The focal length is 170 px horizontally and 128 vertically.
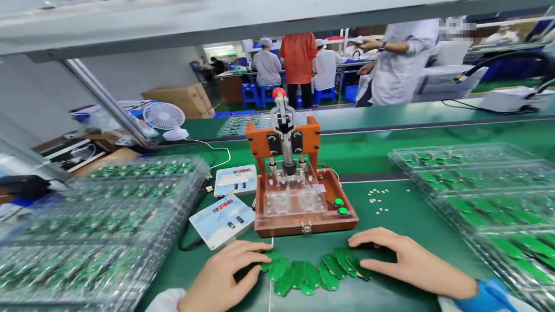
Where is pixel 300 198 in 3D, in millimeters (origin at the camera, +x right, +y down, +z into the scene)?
(48, 117, 362)

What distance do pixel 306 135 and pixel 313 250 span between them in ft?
0.955

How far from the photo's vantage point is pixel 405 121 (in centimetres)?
133.9

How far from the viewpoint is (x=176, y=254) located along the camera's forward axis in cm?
36.6

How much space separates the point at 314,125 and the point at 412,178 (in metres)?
0.363

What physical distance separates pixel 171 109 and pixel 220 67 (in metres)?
8.022

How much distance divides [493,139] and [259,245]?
1.498 meters

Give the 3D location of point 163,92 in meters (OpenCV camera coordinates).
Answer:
(-1.167, -0.872, 1.763)

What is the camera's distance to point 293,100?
3.336 metres

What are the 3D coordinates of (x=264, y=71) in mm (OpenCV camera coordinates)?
(-234, -2067, 3085)

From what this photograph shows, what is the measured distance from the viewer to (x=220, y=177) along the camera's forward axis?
1.661ft

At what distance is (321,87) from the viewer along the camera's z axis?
10.184ft

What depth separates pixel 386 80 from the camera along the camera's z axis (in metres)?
1.284

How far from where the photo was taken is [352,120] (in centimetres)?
189.9

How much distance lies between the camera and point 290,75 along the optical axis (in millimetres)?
2602

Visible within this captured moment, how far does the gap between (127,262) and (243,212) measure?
210mm

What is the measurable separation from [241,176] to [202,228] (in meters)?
0.186

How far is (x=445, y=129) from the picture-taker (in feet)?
3.853
